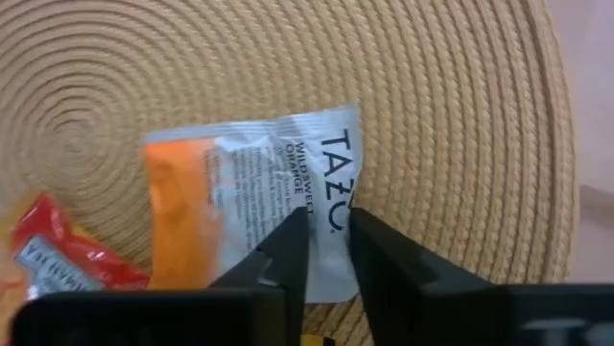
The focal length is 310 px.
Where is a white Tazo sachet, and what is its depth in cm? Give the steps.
Location: (271, 166)
Endpoints: (153, 215), (350, 203)
Size in the image = √((350 − 153)² + (215 − 203)²) = 197 px
Real size ≈ 6.8 cm
Depth = focal length × real size / size in the image = 310 × 6.8 / 197 = 10.7 cm
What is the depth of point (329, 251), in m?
0.104
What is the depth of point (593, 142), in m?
0.112
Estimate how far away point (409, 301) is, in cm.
6.3
